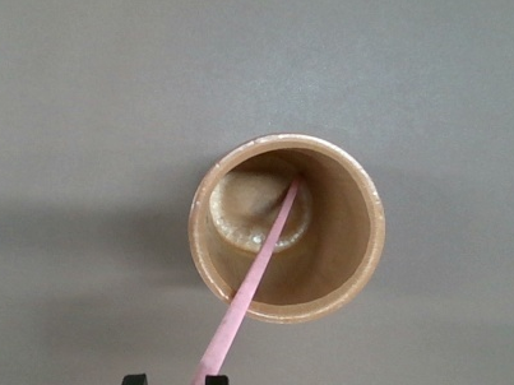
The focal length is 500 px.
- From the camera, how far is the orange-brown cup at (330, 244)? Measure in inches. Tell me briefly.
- The camera sees the orange-brown cup at (330, 244) at a depth of 10.2 inches.
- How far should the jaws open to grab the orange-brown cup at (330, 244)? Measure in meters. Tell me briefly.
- Measured across, the orange-brown cup at (330, 244) comes to 0.081 meters.
